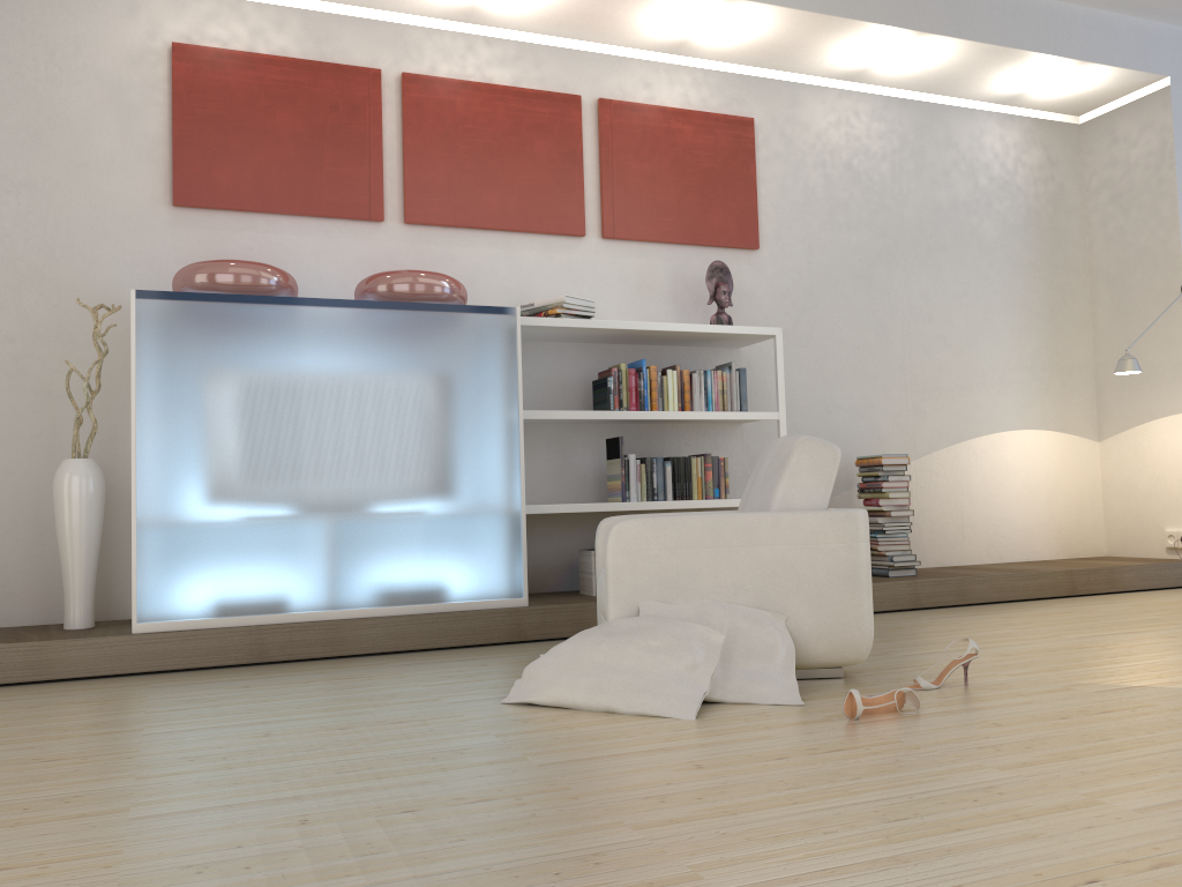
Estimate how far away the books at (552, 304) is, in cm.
536.8
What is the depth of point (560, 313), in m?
5.337
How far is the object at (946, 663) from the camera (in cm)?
331.5
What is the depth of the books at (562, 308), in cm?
536.6
